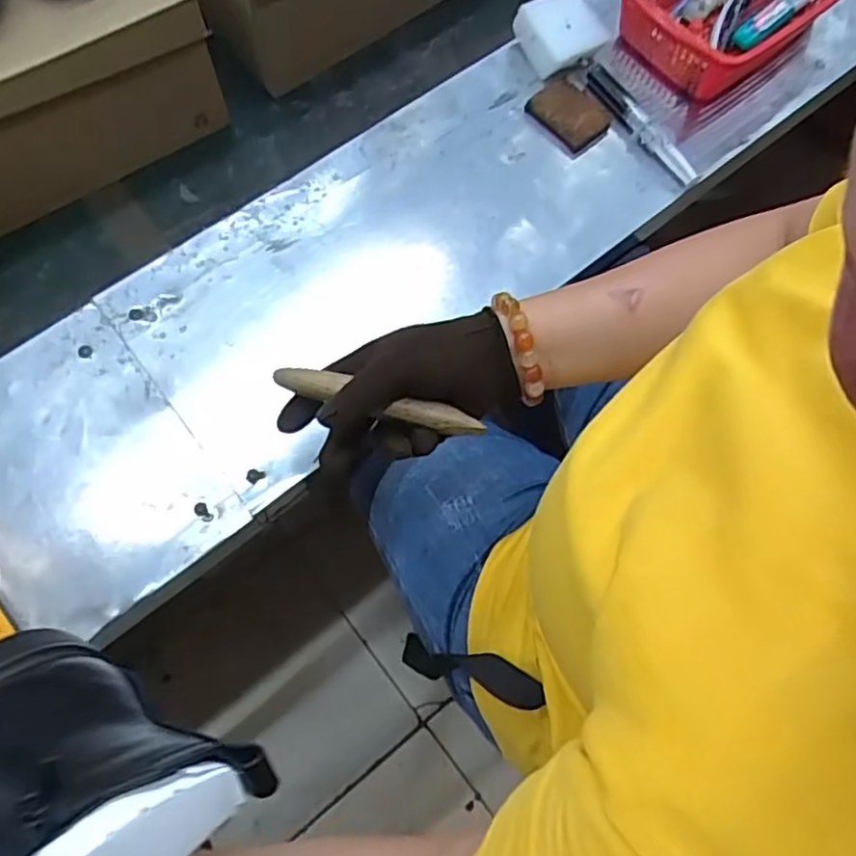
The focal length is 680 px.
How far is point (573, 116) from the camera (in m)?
0.616
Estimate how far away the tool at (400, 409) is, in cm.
41.9
